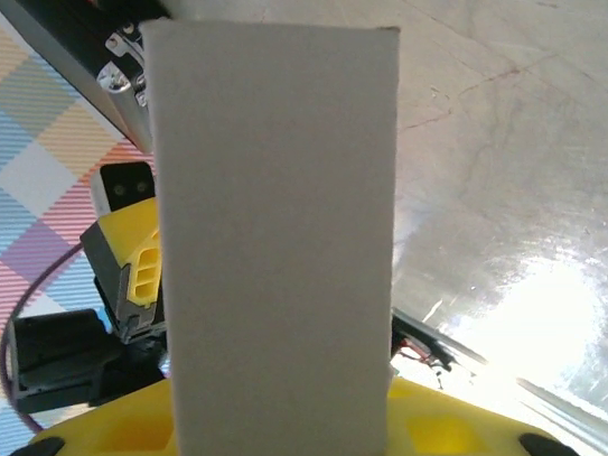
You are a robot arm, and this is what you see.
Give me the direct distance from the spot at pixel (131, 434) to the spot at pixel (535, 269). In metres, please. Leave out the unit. 0.193
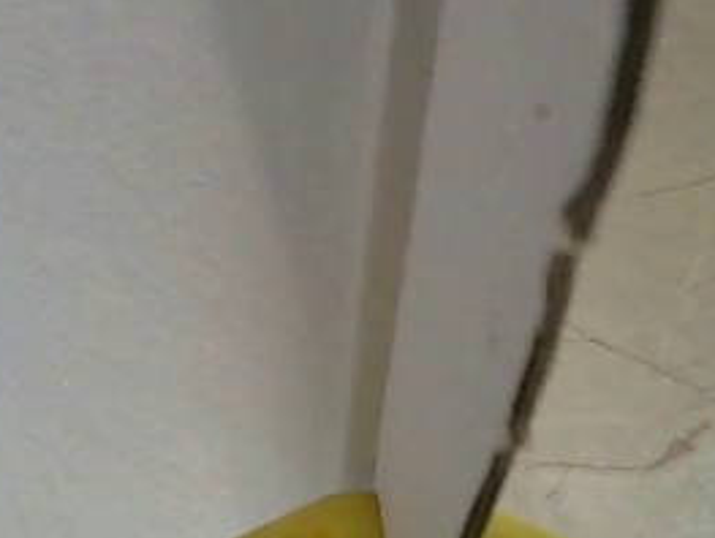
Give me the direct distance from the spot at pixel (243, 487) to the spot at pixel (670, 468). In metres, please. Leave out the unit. 0.089
